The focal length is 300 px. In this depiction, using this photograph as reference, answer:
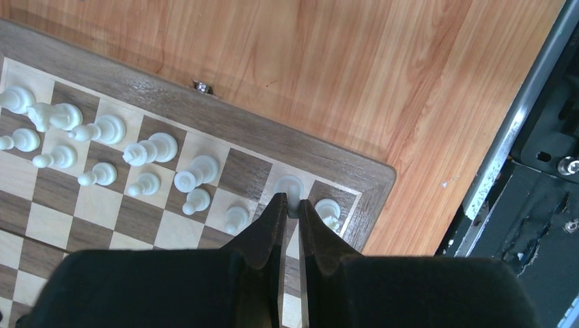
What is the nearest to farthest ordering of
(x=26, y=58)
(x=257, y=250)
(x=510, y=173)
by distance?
(x=257, y=250), (x=26, y=58), (x=510, y=173)

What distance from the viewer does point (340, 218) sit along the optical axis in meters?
0.207

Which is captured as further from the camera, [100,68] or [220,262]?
[100,68]

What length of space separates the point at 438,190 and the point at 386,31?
12.4 cm

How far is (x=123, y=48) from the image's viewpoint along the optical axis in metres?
0.209

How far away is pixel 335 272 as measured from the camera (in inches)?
1.54

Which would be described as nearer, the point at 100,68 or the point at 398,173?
the point at 100,68

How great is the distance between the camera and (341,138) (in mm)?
219

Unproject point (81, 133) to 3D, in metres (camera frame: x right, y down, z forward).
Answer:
(-0.121, -0.019, 0.166)

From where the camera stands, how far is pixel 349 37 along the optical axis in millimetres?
203

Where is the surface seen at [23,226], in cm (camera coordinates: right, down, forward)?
(-20.0, 4.4, 21.4)

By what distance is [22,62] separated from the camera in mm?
189

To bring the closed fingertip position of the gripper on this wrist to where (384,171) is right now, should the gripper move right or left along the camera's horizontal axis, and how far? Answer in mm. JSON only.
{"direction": "right", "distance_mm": 61}

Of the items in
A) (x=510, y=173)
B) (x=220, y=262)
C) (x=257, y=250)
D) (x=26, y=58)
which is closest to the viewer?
(x=220, y=262)

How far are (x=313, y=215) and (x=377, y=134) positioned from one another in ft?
0.410

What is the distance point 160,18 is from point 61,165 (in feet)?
0.397

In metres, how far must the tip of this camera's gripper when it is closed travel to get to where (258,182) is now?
0.059

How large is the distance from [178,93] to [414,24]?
0.543 feet

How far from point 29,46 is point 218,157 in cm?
13.9

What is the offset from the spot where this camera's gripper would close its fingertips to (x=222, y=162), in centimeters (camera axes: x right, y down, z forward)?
(-4.8, -2.2, 5.1)

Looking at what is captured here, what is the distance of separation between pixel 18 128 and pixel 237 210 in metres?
0.159

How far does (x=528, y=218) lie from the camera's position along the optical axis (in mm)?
230

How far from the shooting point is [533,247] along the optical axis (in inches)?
9.16

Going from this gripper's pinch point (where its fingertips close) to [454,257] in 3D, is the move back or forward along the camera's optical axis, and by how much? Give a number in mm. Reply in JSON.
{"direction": "back", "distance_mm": 115}

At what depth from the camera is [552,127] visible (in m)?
0.207

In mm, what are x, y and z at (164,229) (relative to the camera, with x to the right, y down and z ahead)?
(-94, 45, 212)
